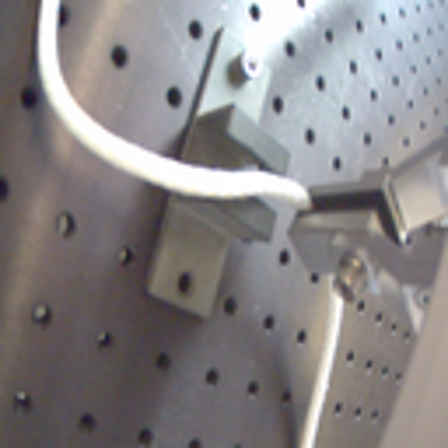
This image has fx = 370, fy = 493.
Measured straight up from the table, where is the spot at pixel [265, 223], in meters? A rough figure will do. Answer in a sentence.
It's 0.03 metres up.
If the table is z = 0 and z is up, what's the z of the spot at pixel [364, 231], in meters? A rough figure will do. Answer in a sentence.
Its height is 0.07 metres.
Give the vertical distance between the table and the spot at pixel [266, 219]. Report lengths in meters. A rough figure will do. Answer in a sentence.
Its height is 0.03 metres.
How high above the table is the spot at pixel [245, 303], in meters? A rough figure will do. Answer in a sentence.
Its height is 0.00 metres.
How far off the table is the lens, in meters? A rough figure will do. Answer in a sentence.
The camera is at 0.13 metres.
